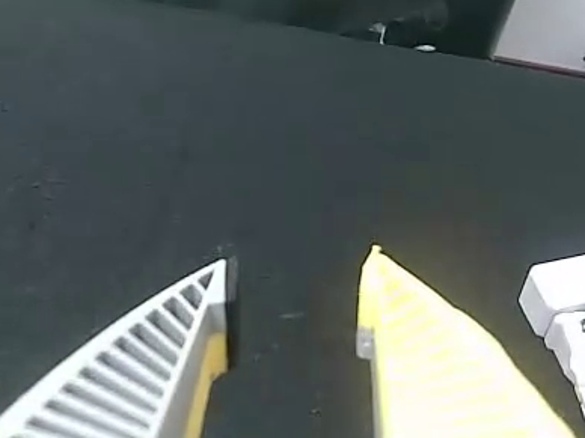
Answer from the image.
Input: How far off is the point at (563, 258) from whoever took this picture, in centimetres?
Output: Roughly 33.0 cm
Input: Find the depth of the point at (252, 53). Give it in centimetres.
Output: Roughly 41.9 cm
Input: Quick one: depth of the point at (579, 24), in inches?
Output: Roughly 53.9 in
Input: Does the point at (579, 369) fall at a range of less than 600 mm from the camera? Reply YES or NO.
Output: YES
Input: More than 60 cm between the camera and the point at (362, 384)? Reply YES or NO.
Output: NO
